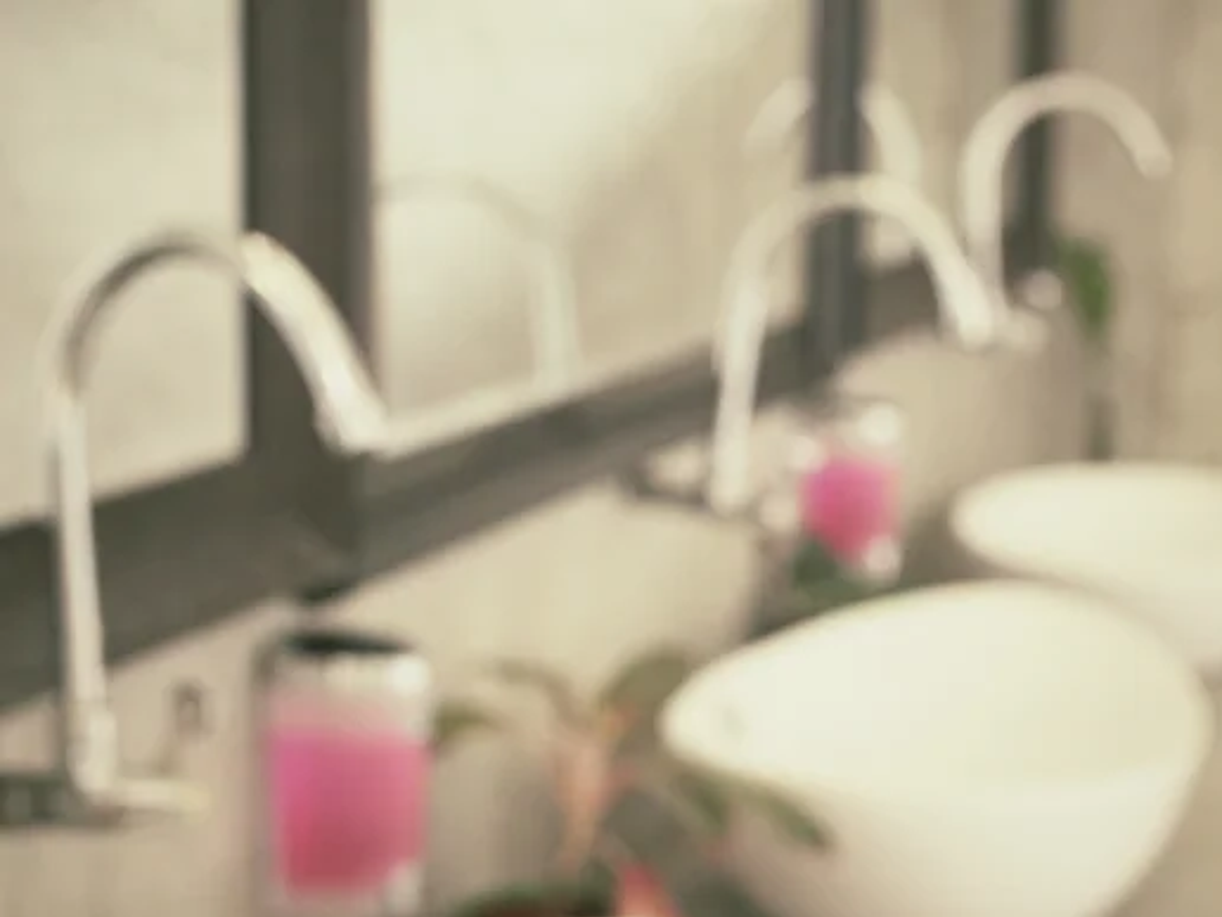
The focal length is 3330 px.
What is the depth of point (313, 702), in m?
2.081
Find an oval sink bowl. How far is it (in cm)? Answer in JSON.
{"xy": [1156, 548], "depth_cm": 328.5}
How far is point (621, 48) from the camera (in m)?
2.599
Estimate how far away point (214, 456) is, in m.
2.109
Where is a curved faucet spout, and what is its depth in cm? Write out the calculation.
Position in the image: (69, 460)
Edge pixels: (65, 778), (259, 238)
Size in the image = √((259 − 65)² + (778 − 238)²) = 574 px
Physical size ≈ 31.0 cm
Distance = focal length × physical size / size in the image = 3330 × 31.0 / 574 = 179.8 cm
